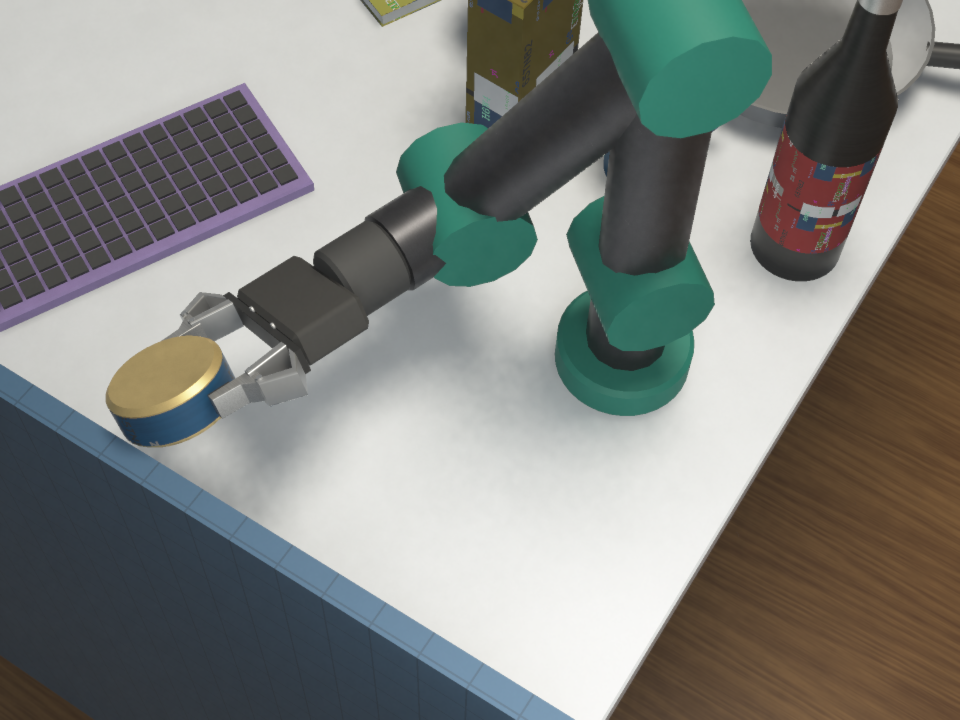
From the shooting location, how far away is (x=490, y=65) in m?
1.218

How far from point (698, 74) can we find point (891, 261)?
1.575m

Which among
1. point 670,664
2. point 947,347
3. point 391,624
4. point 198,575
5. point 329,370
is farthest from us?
point 947,347

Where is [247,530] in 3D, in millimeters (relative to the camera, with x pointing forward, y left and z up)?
(979, 152, -112)

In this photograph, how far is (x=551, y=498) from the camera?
3.701 feet

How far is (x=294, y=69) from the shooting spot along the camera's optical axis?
4.415 ft

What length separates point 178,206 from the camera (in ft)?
4.075

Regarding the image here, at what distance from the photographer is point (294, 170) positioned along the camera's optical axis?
126.8 centimetres

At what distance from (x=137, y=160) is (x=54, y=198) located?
7.6 cm

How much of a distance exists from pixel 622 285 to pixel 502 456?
18.3 cm

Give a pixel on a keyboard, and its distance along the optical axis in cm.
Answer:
(140,200), 124.4 cm

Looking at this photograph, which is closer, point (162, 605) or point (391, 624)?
point (391, 624)

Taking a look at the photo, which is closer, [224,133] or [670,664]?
[224,133]

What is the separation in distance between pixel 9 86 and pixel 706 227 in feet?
2.058

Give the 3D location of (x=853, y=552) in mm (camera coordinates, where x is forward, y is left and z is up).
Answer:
(2069, -518, -267)

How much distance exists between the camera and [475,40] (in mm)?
1207

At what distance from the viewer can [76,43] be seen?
4.450 ft

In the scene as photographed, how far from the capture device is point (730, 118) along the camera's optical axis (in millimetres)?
886
